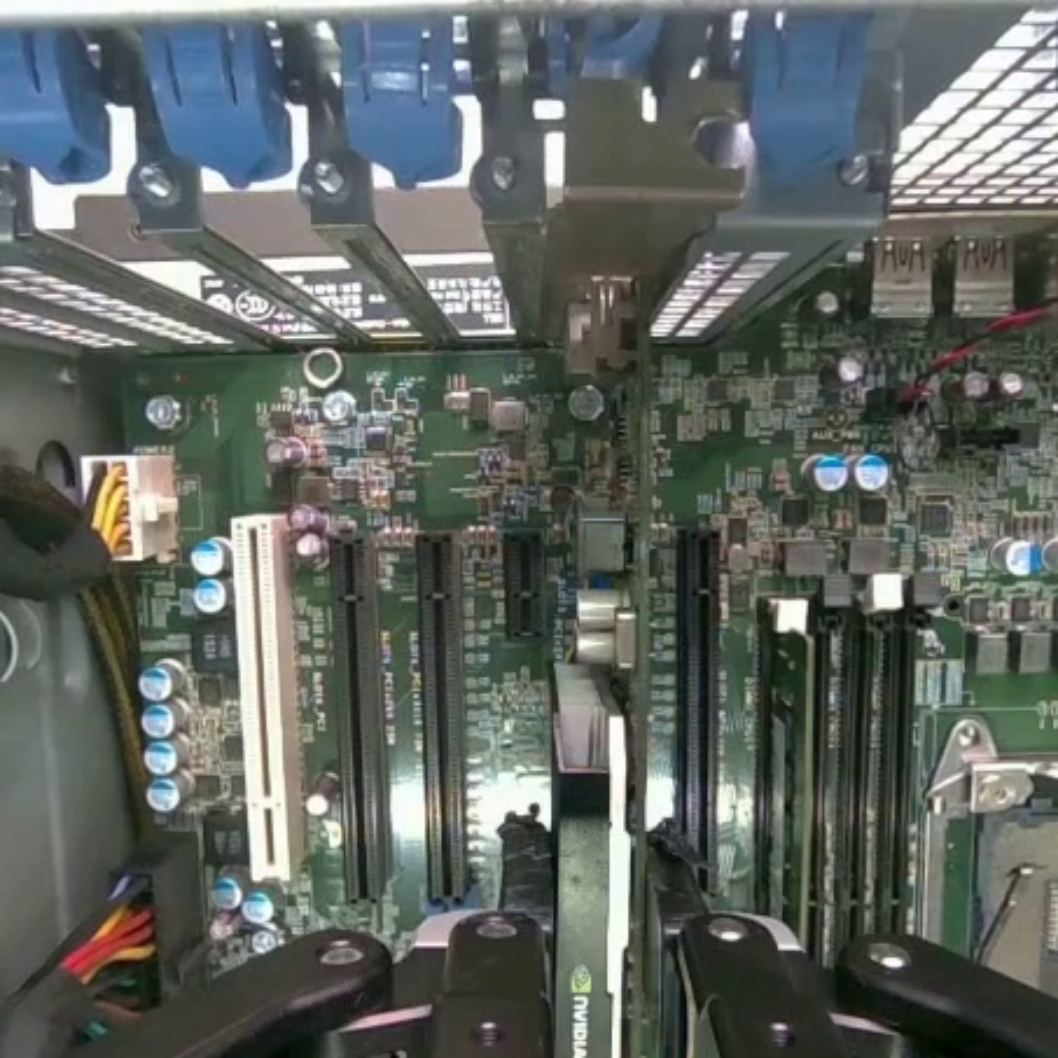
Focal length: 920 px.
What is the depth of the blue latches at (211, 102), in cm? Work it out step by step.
Actual span ≈ 1.2 cm
Opposite edges: (160, 115), (278, 86)
Span in the image = √((278 - 160)² + (115 - 86)²) = 122 px
Distance from the camera = focal length · actual span / span in the image = 920 · 1.2 / 122 = 9.0 cm
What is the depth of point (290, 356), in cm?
21.6
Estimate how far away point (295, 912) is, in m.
0.23
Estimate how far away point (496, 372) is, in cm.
21.7
